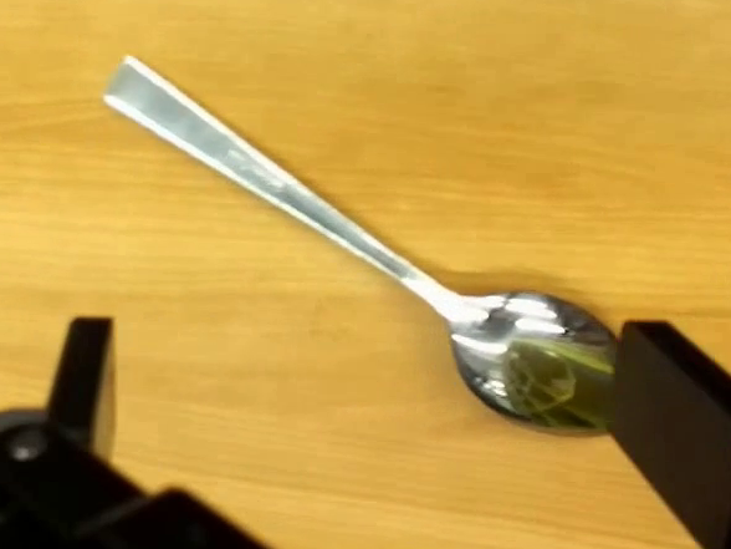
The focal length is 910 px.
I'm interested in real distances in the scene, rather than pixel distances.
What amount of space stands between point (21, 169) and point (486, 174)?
6.16 inches

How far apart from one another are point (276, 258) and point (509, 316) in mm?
78

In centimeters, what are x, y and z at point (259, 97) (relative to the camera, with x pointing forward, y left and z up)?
(29.5, 3.5, 5.8)

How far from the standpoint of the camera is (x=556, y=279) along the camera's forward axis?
1.010 ft

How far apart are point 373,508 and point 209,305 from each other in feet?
0.30

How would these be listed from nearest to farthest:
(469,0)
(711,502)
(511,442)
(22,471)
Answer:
(22,471)
(711,502)
(469,0)
(511,442)

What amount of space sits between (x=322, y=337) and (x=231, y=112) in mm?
82

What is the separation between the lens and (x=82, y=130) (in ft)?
0.98

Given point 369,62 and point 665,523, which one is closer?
point 369,62

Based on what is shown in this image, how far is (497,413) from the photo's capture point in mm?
320

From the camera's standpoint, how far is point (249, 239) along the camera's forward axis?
307 millimetres

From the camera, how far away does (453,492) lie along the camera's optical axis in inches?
12.87

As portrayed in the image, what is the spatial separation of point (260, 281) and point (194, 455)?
0.07m

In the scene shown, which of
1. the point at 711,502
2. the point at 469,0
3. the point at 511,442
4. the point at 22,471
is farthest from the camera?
the point at 511,442

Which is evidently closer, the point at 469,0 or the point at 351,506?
the point at 469,0

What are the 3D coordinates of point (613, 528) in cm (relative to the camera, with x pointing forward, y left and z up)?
(32.7, -8.1, -8.5)

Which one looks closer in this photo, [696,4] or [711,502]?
[711,502]

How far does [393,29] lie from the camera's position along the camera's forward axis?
0.29 metres

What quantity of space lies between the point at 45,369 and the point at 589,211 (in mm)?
193

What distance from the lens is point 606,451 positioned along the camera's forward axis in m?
0.32

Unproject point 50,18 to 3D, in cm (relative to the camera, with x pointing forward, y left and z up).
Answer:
(29.1, 10.5, 8.6)

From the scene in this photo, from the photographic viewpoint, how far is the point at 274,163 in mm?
300

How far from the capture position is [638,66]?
0.960 ft
